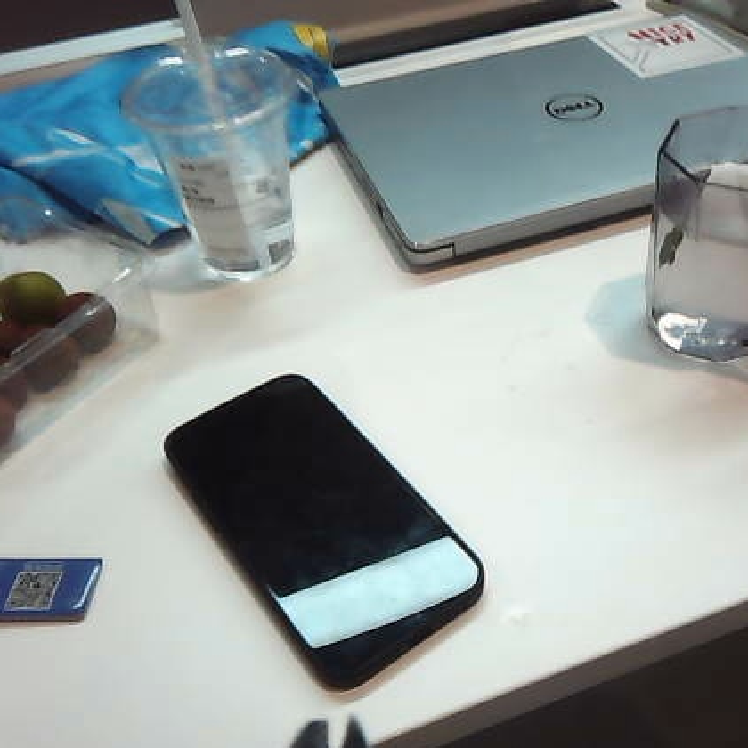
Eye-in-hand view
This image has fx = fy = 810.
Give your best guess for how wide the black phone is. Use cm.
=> About 8.1 cm.
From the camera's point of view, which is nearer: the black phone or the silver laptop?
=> The black phone.
